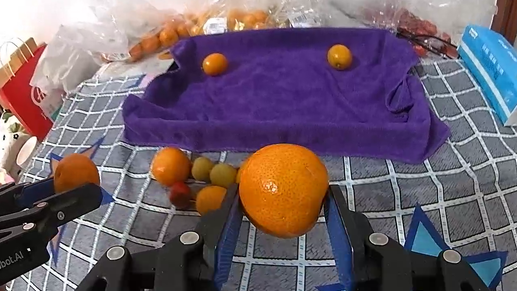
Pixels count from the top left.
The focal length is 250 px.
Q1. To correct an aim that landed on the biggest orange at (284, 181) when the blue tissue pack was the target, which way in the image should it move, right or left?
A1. right

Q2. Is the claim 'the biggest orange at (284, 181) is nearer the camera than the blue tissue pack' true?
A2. yes

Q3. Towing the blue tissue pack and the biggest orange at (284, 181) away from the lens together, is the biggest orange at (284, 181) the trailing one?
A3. yes

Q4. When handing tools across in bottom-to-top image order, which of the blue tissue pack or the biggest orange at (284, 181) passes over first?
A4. the biggest orange

